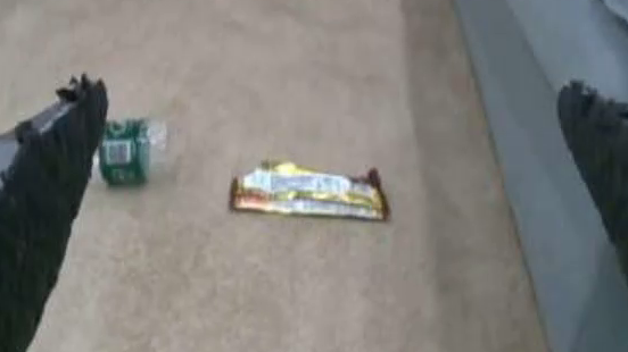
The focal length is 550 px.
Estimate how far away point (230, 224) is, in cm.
70.5
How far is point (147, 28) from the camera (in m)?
1.083
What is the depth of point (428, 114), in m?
0.946
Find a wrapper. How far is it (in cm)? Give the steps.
Location: (307, 191)
Opposite edges: (232, 185), (384, 195)
Apparent span = √((384 − 232)² + (195 − 185)²) = 152 px
Actual span ≈ 21.0 cm
Depth = focal length × actual span ÷ apparent span = 550 × 21.0 ÷ 152 = 76.0 cm
